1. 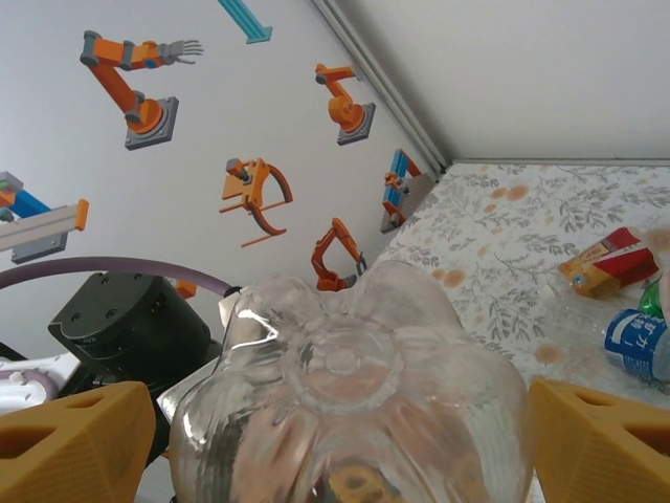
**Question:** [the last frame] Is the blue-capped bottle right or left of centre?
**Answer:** Right.

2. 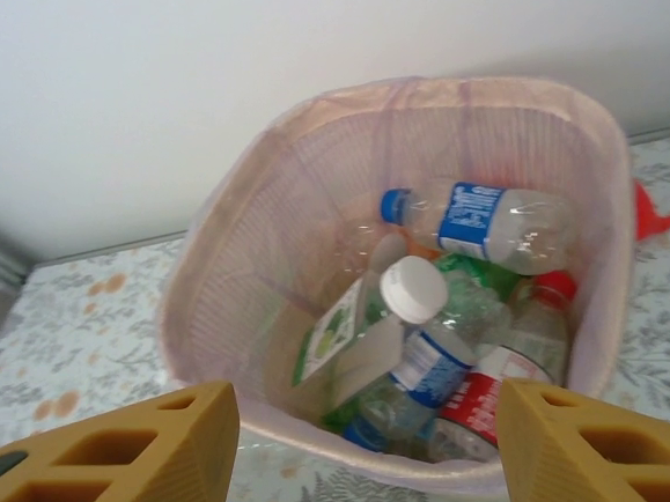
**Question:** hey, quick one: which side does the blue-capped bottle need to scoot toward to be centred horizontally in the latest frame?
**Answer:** Left.

